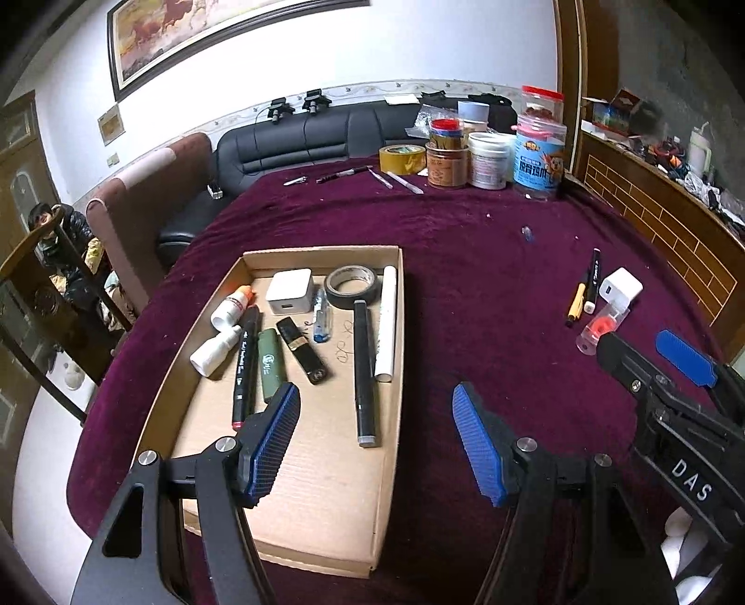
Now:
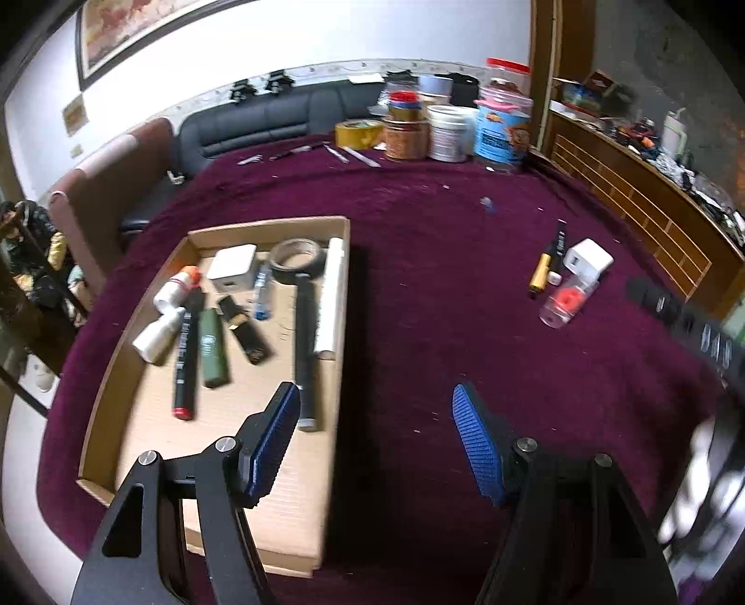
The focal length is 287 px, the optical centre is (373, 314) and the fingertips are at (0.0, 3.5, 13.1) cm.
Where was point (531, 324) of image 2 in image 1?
[569, 353]
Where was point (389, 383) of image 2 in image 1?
[440, 406]
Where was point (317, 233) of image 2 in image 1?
[372, 261]
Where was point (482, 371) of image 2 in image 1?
[523, 396]
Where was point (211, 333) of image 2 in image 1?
[271, 352]
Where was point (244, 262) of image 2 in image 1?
[301, 286]
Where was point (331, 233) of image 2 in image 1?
[386, 262]
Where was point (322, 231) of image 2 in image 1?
[377, 259]
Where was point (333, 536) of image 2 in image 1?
[390, 543]
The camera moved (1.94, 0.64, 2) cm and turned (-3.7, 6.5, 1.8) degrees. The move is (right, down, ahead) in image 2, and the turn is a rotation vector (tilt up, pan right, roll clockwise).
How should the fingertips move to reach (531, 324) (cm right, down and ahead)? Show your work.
Same point in image 1: (569, 353)
Lens distortion: too large to triangulate
Depth by eye ~ 23.3 cm
Right of the camera ~ 14.4 cm
Down from the camera ~ 1.0 cm
From the fingertips = (right, down, depth) - fingertips = (14.4, 1.0, 23.3) - (0.0, 3.5, 13.1) = (14.4, -2.5, 10.2) cm
Would closing now pinch that exact spot? no
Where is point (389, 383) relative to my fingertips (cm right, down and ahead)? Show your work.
Same point in image 1: (440, 406)
Lens distortion: too large to triangulate
Depth by eye ~ 20.2 cm
Right of the camera = (x - centre x) * depth / focal length = (389 - 373) * 20.2 / 287 = 1.1 cm
Down from the camera = (y - centre y) * depth / focal length = (383 - 314) * 20.2 / 287 = 4.9 cm
From the fingertips = (right, down, depth) - fingertips = (1.1, 4.9, 20.2) - (0.0, 3.5, 13.1) = (1.1, 1.4, 7.1) cm
Would closing now pinch that exact spot? no
